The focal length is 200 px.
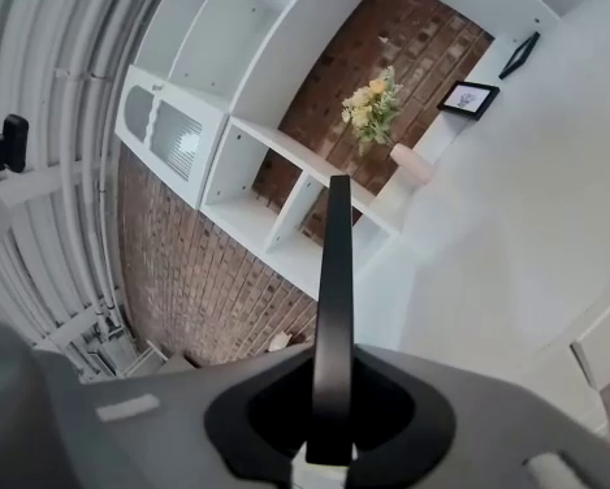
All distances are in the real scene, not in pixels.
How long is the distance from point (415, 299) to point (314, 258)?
46.7 centimetres

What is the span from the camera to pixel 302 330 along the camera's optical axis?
105.1 centimetres

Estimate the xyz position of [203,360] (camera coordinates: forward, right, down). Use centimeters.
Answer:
(175.6, -105.8, 116.1)

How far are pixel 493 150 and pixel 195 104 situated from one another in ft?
2.18

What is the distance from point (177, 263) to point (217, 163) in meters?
1.04

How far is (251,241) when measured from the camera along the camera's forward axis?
557 millimetres

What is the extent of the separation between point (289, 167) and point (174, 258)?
104.4cm

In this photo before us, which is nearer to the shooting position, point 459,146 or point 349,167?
point 459,146

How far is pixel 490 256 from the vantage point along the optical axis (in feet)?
0.41

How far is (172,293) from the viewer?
56.84 inches

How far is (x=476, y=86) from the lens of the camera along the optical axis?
0.31 m

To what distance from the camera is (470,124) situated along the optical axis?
360 millimetres

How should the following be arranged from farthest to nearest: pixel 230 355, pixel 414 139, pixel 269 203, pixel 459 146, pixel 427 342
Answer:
pixel 230 355, pixel 269 203, pixel 414 139, pixel 459 146, pixel 427 342

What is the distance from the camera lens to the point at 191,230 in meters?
1.08

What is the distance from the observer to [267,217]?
698 millimetres

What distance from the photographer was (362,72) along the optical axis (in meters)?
0.52

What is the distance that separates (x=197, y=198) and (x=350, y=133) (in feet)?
1.76

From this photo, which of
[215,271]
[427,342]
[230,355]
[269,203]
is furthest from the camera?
[230,355]

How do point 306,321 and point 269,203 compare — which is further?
point 306,321

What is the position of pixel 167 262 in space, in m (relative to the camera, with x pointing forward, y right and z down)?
(1.306, -0.999, 0.123)

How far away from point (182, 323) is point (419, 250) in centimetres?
195.2

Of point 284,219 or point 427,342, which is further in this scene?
point 284,219

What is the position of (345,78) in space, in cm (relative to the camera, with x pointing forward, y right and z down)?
(54.9, 11.9, -57.3)
